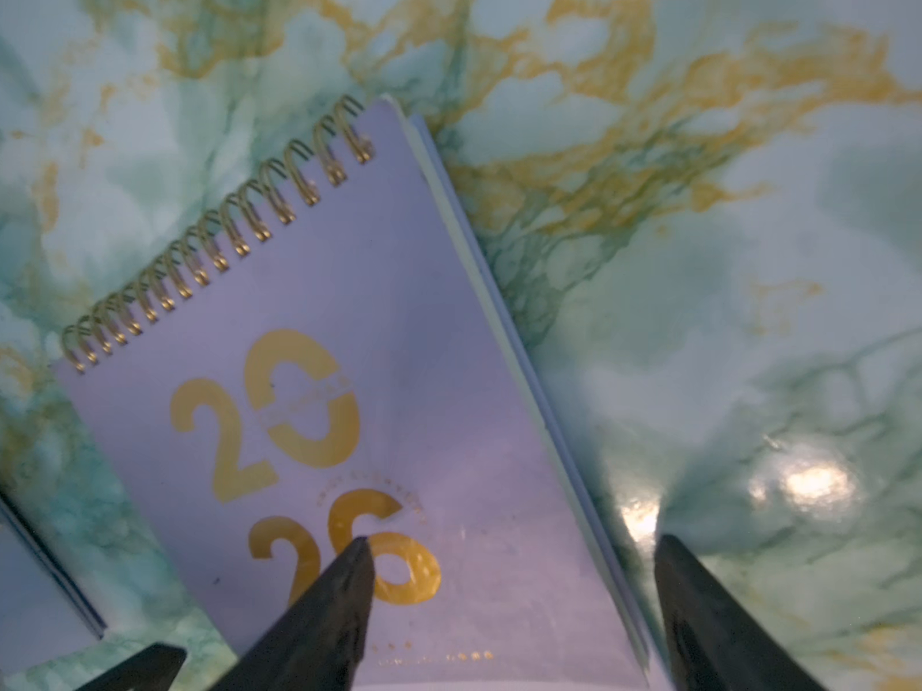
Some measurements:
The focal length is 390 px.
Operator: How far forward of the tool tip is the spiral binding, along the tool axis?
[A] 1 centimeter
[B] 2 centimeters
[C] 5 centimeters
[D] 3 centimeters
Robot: C
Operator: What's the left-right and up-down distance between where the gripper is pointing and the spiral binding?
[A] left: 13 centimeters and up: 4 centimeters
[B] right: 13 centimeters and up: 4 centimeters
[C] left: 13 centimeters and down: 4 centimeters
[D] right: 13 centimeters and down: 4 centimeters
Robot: A
